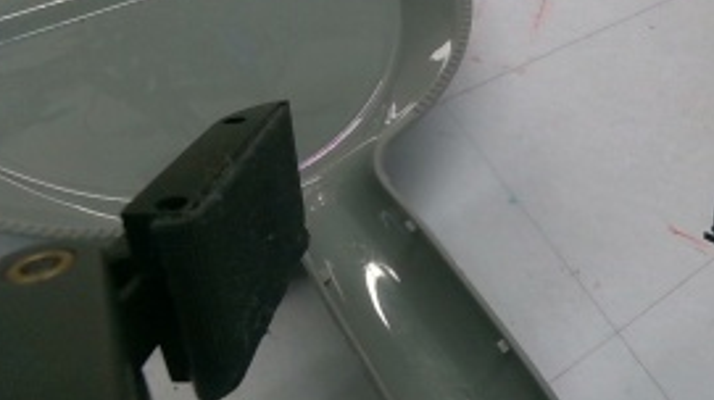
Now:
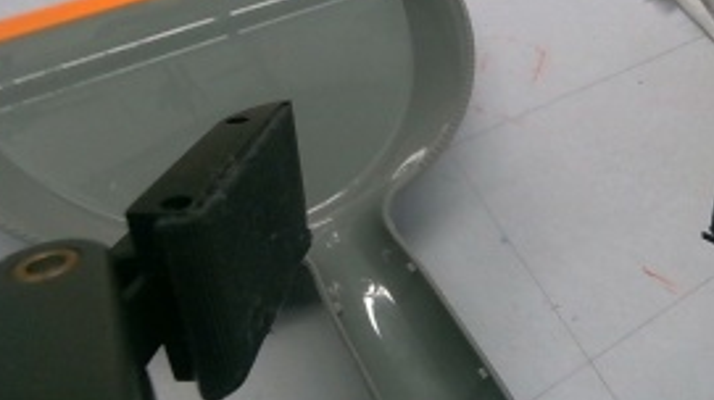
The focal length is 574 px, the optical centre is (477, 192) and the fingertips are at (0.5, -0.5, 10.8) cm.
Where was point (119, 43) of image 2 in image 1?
out of view
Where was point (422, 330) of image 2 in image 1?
[427, 301]
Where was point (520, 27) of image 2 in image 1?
out of view
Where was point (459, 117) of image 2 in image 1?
[454, 69]
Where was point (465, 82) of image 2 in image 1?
[460, 34]
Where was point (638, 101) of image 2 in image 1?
[651, 47]
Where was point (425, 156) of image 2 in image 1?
[417, 108]
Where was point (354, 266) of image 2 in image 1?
[345, 230]
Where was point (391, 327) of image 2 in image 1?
[390, 299]
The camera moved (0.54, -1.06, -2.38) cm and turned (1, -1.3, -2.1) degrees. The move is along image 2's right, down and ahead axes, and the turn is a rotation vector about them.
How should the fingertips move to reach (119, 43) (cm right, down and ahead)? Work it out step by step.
Match in image 1: out of view, so can't triangulate
Estimated depth ≈ 20.9 cm
Right of the camera ≈ -13.2 cm
Down from the camera ≈ -5.5 cm
Offset = (right, down, depth) - fingertips = (-13.2, -5.5, 20.9) - (0.5, -0.5, 10.8) = (-13.7, -5.0, 10.1) cm
Would closing now pinch that exact spot? no
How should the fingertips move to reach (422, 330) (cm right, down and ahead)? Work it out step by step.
Match in image 1: (427, 301)
Lens distortion: small
Corrected for the turn = (427, 301) rotated by (-1, 1.3, 2.1) degrees = (436, 310)
Parallax in y = 310 - 330 = -20 px
Pixels from centre = 310 - 192 = 118 px
Depth = (focal length * move down - pixels from centre * move ahead) / parallax = (574 * (-1.06) - 118 * (-2.38)) / (-20) = (-608.44 - (-280.84)) / (-20) = -327.6 / (-20) = 16.4 cm
Right of the camera = (x - centre x) * depth / focal length = (422 - 477) * 16.4 / 574 = -1.6 cm
Down from the camera = (y - centre y) * depth / focal length = (330 - 192) * 16.4 / 574 = 3.9 cm
Offset = (right, down, depth) - fingertips = (-1.6, 3.9, 16.4) - (0.5, -0.5, 10.8) = (-2.1, 4.4, 5.6) cm
Would closing now pinch that exact spot? no
